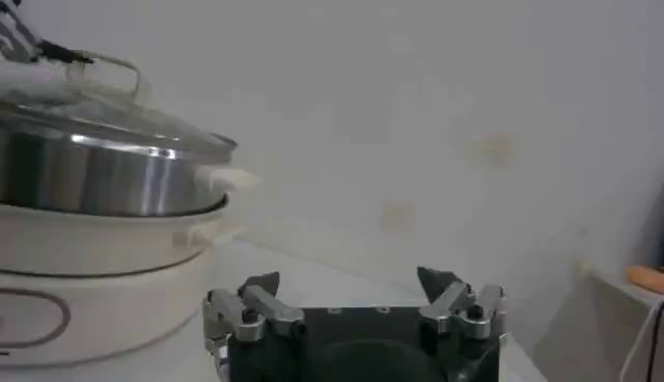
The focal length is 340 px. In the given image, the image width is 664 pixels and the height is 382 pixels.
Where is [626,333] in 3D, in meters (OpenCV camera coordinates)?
(0.569, 0.268, 0.653)

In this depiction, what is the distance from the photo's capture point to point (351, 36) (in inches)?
25.35

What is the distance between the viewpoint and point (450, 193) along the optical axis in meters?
0.664

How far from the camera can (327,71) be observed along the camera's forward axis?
65.8 centimetres

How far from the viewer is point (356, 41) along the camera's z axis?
2.112ft

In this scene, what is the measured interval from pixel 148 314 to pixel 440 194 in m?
0.529

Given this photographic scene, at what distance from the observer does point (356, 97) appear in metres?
0.658

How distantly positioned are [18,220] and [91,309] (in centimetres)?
9.4

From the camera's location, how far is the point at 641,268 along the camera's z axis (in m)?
0.588

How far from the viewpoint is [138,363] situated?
332mm

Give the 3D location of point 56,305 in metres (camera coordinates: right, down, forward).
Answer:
(-0.231, 0.091, 0.278)

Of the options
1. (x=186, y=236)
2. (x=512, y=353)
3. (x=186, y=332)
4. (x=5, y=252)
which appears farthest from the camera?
(x=512, y=353)

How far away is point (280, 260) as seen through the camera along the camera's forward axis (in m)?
0.674

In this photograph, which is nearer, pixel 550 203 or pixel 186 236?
pixel 186 236

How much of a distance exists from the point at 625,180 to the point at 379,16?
558mm

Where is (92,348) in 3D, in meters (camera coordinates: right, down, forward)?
(-0.220, 0.138, 0.304)

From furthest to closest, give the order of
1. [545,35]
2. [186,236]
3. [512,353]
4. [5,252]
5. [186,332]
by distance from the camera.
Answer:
[545,35] → [512,353] → [186,332] → [186,236] → [5,252]

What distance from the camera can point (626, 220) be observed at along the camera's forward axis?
2.105 feet

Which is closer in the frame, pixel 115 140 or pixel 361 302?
pixel 115 140

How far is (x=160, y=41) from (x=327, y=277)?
1.958ft

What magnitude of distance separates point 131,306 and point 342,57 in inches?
21.31

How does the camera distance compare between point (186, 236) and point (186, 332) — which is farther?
point (186, 332)

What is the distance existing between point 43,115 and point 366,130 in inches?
19.94
